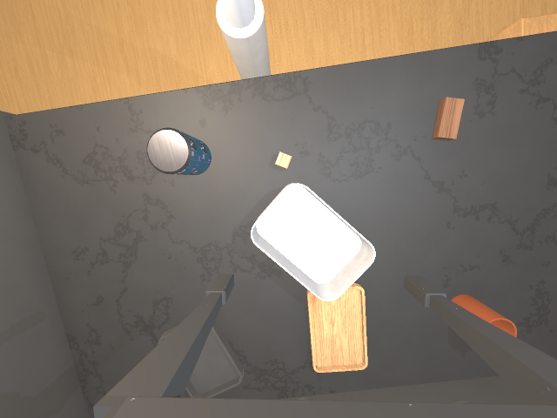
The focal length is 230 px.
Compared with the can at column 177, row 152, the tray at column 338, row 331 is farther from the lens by 6.0 inches.
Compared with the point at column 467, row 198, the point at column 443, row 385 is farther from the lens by 6.6 inches.
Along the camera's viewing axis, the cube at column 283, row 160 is 17.5 inches out.
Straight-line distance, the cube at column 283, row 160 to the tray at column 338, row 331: 15.8 inches.
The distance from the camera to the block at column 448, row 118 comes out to 17.2 inches.
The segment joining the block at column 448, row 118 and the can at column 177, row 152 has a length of 19.8 inches.
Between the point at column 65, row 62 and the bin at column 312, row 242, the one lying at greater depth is the point at column 65, row 62.
